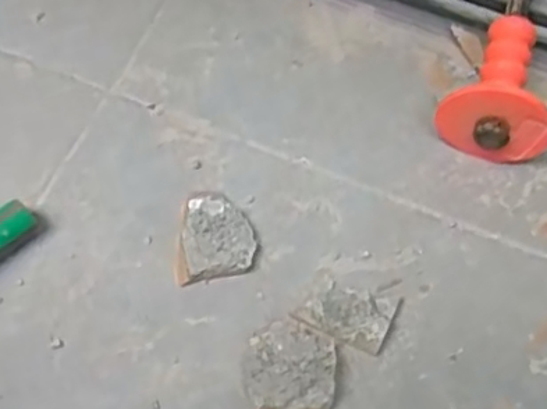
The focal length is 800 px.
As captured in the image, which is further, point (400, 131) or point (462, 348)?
point (400, 131)

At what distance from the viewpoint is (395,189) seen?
578 millimetres

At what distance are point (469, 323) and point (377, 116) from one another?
0.574ft

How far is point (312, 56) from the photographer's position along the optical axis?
0.637 m

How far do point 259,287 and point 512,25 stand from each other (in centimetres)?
27.0

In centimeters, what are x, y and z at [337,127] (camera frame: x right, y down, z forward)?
(4.8, -5.8, 60.5)

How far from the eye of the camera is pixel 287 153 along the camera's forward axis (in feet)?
1.925

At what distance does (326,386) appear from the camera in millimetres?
486

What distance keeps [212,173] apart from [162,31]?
0.459ft

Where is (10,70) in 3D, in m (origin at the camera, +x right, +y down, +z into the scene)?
(-0.199, -0.101, 0.609)

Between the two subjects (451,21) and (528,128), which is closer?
(528,128)

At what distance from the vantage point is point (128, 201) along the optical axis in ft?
1.827

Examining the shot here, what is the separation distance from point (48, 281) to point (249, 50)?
24.0 cm

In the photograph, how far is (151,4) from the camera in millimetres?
653

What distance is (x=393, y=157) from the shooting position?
23.46 inches

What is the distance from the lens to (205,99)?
60.5 centimetres

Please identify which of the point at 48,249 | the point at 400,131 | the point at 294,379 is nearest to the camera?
the point at 294,379

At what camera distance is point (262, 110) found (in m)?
0.605

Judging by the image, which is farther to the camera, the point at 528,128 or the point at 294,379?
the point at 528,128

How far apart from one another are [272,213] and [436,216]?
116 millimetres

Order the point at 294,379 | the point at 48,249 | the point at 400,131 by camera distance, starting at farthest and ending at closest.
the point at 400,131
the point at 48,249
the point at 294,379

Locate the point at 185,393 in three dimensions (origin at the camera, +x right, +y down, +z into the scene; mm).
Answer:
(-54, 116, 492)

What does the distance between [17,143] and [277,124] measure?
188 millimetres
